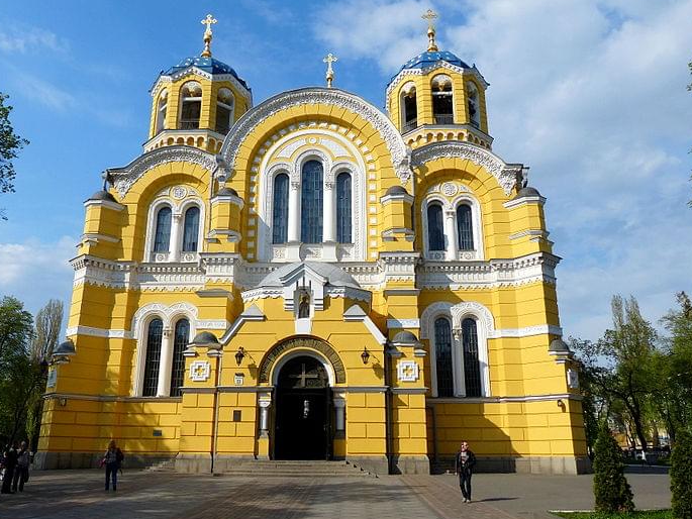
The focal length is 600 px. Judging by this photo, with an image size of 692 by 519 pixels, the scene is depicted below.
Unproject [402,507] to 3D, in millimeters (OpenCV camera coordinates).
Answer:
(1278, 5617, 13733)

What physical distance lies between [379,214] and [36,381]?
29419 millimetres

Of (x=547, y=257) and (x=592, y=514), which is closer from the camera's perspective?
(x=592, y=514)

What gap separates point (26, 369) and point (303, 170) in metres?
25.4

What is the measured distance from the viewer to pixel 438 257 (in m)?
27.6

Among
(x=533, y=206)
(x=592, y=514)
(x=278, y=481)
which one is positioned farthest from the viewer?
(x=533, y=206)

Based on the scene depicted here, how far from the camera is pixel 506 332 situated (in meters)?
26.0

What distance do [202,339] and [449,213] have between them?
41.8ft

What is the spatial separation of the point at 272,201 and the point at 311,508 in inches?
677

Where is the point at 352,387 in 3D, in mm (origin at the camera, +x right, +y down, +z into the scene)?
(216, 4659, 22038)

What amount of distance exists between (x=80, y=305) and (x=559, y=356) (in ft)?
66.7

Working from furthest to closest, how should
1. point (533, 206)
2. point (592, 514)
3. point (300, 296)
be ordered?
point (533, 206), point (300, 296), point (592, 514)

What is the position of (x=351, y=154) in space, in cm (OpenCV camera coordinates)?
(24, -500, 2872)

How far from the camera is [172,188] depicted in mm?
29162

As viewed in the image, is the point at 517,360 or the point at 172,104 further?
the point at 172,104

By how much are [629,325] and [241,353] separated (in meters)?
37.1

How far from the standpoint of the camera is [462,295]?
26.7m

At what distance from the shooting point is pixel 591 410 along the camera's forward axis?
43.4m

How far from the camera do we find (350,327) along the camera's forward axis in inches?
890

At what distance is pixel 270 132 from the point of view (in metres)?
28.9

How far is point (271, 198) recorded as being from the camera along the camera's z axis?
28.2 meters

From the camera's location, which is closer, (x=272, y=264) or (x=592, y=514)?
(x=592, y=514)

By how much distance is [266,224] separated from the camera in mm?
27748
